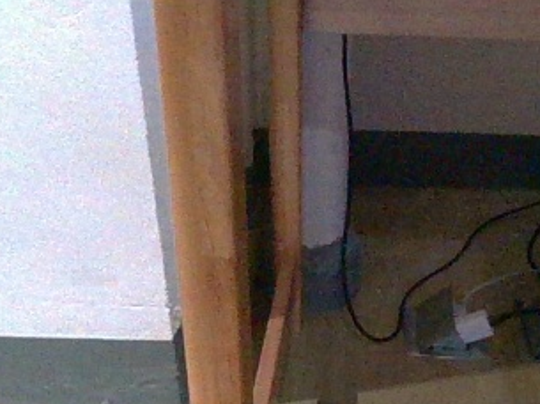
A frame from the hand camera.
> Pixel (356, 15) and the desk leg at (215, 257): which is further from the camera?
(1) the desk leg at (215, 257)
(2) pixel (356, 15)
(2)
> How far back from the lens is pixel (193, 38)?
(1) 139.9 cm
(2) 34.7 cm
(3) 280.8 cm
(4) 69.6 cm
(2)
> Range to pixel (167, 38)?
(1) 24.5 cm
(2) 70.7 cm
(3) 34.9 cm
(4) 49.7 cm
(3)
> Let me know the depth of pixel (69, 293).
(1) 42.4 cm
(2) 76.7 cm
(2)
